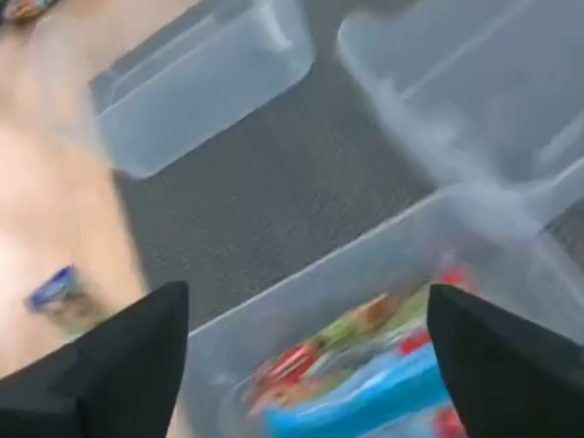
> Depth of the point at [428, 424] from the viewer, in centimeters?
20.9cm
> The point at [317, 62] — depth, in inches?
14.4in
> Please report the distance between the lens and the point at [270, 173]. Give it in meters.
0.338m
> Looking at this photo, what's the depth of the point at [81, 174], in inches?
16.2in
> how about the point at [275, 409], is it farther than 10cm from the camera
Yes
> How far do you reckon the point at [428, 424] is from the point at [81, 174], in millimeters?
346mm
